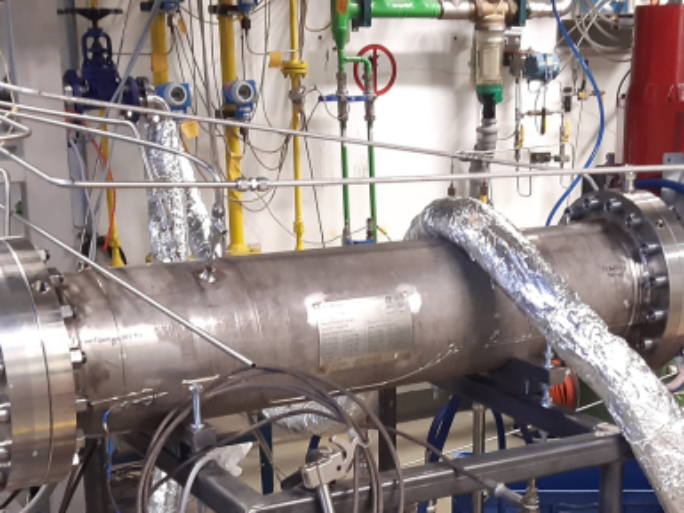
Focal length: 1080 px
Q1. Measure longest side of the stainless steel tubing near column 326, row 320. In m, please.
A1. about 0.85 m

Q2. Need depth of the stainless steel tubing near column 326, row 320 from the camera. In m, please.
A2. about 1.60 m

